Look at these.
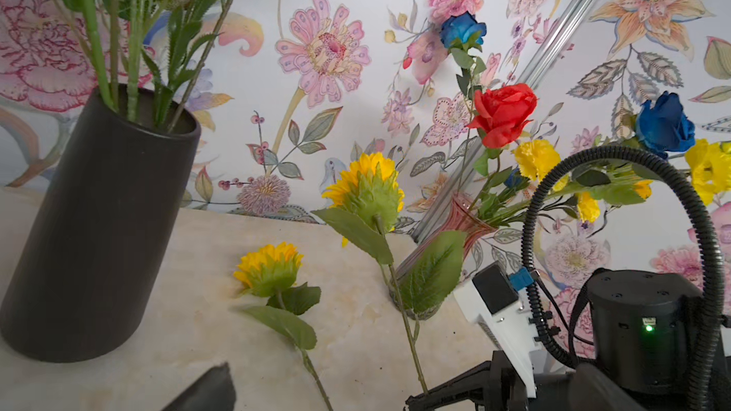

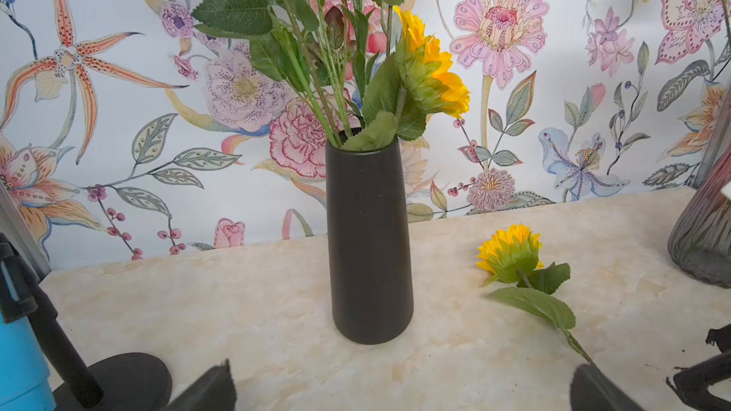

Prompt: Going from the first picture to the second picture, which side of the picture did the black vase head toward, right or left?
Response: right

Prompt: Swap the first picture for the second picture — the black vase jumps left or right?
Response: right

